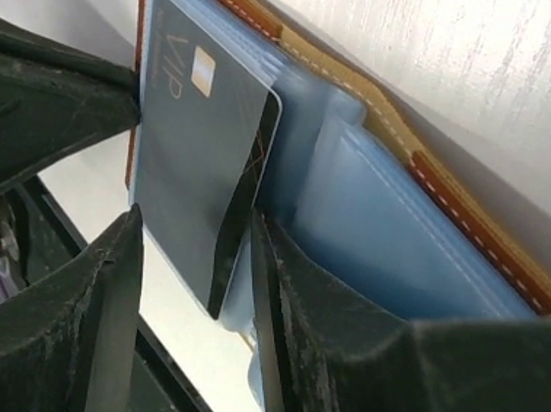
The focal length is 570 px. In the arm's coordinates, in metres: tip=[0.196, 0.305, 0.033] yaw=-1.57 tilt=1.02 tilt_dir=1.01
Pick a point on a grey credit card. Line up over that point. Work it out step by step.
Grey credit card: pixel (210, 117)
Going straight down, the gripper lands at: (216, 218)
Gap right in the image ≈ -0.001 m
Gap up in the image ≈ 0.028 m
Image right, in the arm's axes = (cos(yaw), sin(yaw)) = (cos(-1.57), sin(-1.57)) = (0.001, -1.000)
Image up, in the arm's axes = (-sin(yaw), cos(yaw)) = (1.000, 0.001)
Move = gap right × image right + gap up × image up = -0.001 × (0.001, -1.000) + 0.028 × (1.000, 0.001) = (0.028, 0.001) m
New position = tip + move = (0.196, 0.305) + (0.028, 0.001) = (0.224, 0.306) m
Distance to move = √(0.028² + 0.001²) = 0.028 m
Lined up to begin with (within 0.02 m)? 0.028 ≥ 0.02, so no
